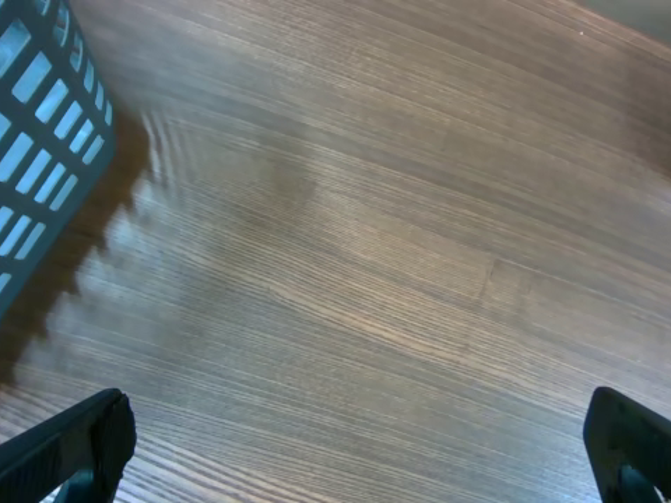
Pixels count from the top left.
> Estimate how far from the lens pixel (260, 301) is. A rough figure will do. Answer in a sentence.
Pixel (260, 301) sits 35 centimeters from the camera.
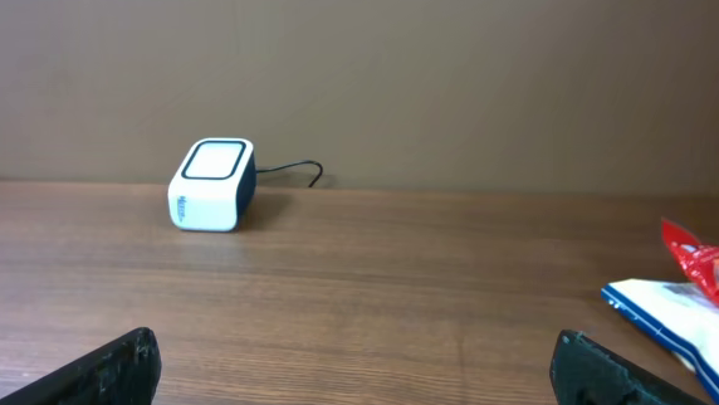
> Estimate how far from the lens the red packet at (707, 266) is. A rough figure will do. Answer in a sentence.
The red packet at (707, 266) sits 33 centimeters from the camera.
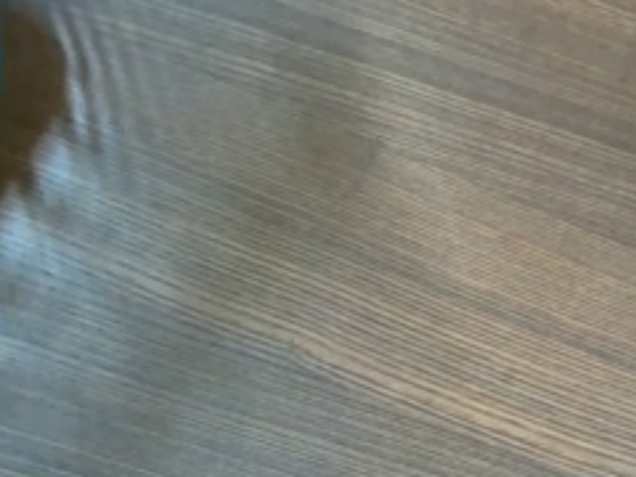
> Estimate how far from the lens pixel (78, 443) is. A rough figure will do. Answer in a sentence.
Pixel (78, 443) sits 35 centimeters from the camera.
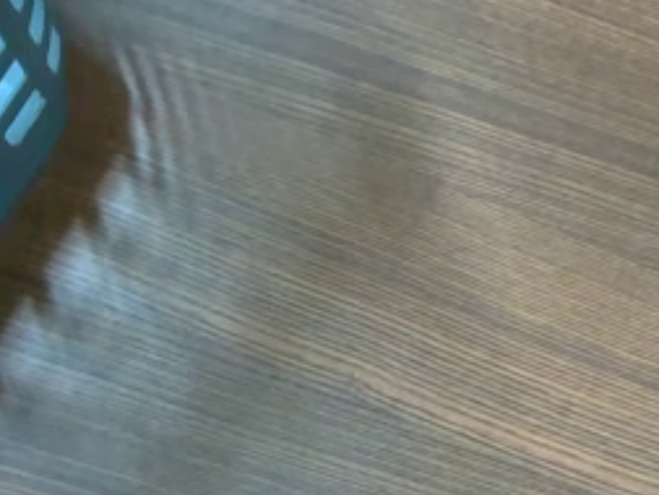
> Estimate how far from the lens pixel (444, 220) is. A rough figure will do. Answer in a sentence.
Pixel (444, 220) sits 37 centimeters from the camera.
